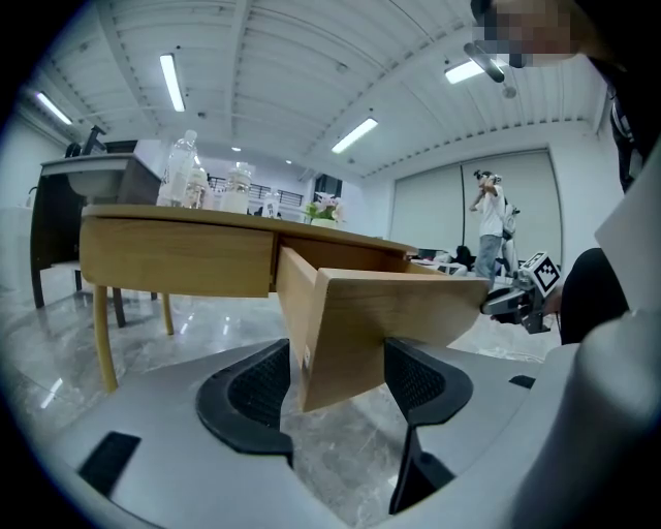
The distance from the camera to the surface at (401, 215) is 3.6 meters.
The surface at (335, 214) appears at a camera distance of 0.5 meters.
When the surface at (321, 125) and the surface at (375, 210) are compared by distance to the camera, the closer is the surface at (321, 125).
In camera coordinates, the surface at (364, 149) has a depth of 3.1 meters.
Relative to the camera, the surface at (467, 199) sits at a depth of 2.3 meters.
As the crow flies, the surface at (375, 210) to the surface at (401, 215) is 0.8 meters.
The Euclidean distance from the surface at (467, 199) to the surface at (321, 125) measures 3.2 meters.
